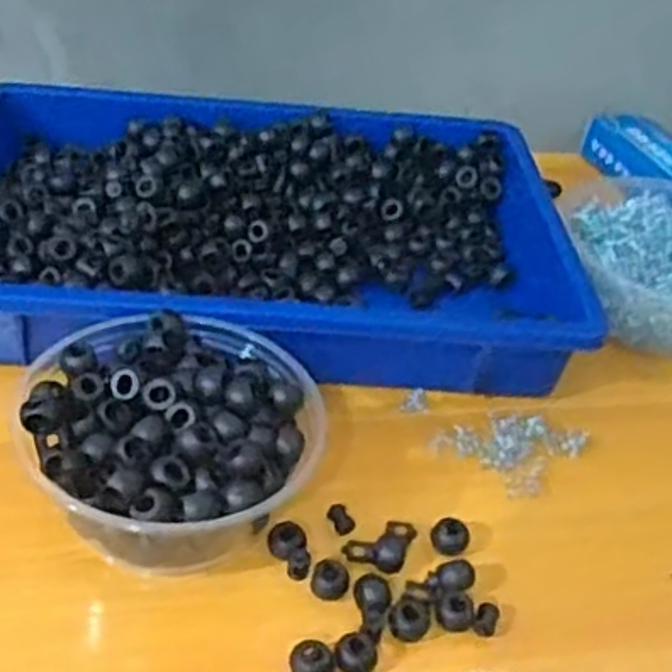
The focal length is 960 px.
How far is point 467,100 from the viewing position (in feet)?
2.475

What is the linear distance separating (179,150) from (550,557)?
0.335 meters

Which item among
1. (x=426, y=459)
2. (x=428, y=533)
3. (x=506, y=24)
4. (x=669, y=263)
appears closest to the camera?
(x=428, y=533)

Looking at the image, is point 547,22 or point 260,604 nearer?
point 260,604

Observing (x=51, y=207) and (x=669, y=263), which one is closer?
(x=51, y=207)

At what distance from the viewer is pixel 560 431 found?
52.8 centimetres

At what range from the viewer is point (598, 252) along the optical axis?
610 mm

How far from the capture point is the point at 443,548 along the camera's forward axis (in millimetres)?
451

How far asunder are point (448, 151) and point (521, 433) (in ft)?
0.799

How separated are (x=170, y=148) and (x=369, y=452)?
0.242 m

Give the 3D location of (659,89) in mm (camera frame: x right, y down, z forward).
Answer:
(251, -192, 793)

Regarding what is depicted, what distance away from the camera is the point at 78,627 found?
1.297 feet

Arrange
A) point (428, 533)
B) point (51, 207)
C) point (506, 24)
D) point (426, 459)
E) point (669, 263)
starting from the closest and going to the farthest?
point (428, 533)
point (426, 459)
point (51, 207)
point (669, 263)
point (506, 24)

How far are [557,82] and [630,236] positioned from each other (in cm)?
19.5

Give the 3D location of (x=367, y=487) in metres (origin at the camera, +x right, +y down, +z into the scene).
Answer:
(0.015, 0.076, 0.479)

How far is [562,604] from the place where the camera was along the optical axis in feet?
1.458

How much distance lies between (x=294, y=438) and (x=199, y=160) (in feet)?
0.848

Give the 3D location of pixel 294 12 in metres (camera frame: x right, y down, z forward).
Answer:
(-0.030, -0.225, 0.688)

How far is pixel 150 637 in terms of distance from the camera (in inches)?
15.71

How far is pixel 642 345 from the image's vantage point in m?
0.589

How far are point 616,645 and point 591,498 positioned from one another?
0.089m

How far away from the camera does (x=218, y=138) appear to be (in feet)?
2.075

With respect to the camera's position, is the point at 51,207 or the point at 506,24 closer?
the point at 51,207
